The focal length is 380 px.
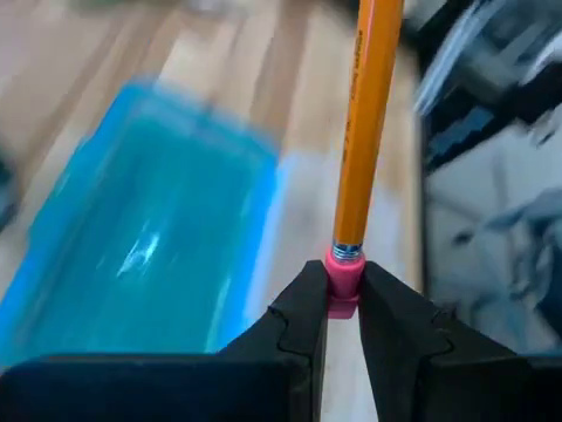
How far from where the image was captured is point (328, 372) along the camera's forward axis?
322mm

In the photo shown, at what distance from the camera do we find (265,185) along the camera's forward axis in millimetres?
368

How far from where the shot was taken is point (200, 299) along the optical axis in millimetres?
298

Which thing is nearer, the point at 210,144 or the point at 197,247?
the point at 197,247

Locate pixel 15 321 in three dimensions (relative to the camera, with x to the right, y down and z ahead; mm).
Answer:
(-163, 68, 247)

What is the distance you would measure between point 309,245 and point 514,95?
0.523 metres

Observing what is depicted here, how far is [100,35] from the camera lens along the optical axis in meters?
0.355

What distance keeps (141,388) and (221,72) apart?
40.5cm

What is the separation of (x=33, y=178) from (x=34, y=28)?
138mm

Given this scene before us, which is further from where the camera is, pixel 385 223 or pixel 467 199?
pixel 467 199

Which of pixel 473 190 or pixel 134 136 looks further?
pixel 473 190

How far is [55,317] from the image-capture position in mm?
255

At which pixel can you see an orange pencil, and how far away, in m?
(364,117), 0.079 m

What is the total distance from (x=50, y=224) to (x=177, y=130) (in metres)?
0.129

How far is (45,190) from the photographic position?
28.4 cm

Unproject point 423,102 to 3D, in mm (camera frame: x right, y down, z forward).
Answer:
(208, -158, 538)

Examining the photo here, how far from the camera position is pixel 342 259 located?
0.309 ft

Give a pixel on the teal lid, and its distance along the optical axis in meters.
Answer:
[137,270], 0.288 meters

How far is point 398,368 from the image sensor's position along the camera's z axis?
0.070 meters
